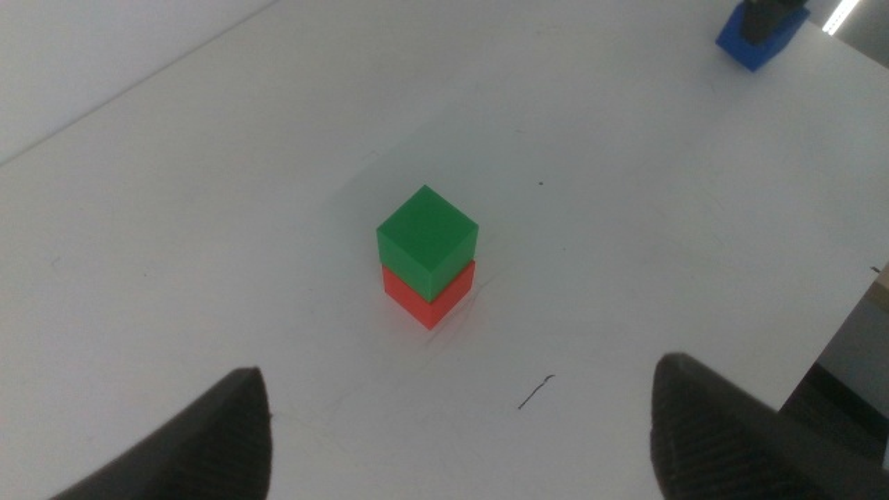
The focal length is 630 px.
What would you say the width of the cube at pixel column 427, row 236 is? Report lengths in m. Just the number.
0.063
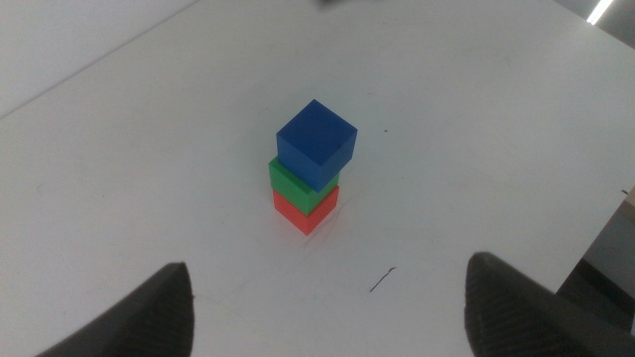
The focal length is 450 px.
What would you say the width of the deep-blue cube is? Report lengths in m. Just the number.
0.064
